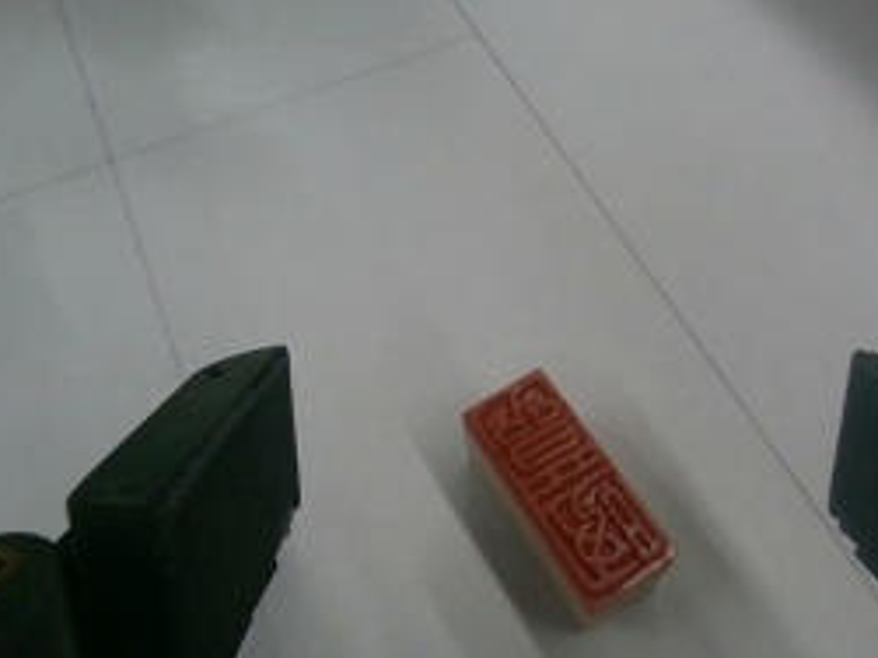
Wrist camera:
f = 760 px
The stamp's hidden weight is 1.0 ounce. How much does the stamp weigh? The stamp weighs 1.0 ounce.
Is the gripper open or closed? The gripper is open, with its fingers spread apart.
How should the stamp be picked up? Grip it gently by its sides and avoid touching the carved red face, which may have ink on it.
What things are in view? A carved stamp with a red face lies on a pale tiled surface between two dark gripper fingers.
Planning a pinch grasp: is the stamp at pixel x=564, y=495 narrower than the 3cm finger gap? yes
